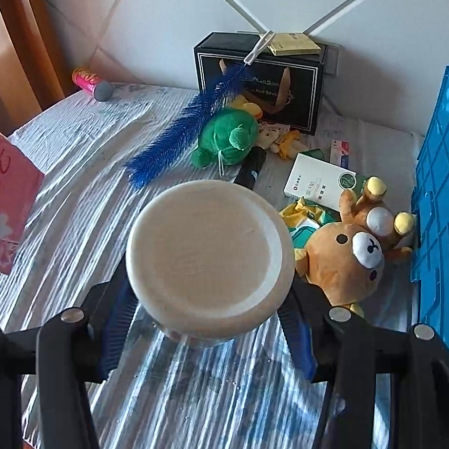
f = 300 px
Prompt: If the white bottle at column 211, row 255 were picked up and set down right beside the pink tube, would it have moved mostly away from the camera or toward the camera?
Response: Away from the camera

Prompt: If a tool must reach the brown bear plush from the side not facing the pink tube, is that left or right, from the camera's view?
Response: Right

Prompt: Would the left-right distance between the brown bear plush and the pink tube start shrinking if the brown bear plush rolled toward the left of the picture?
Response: Yes

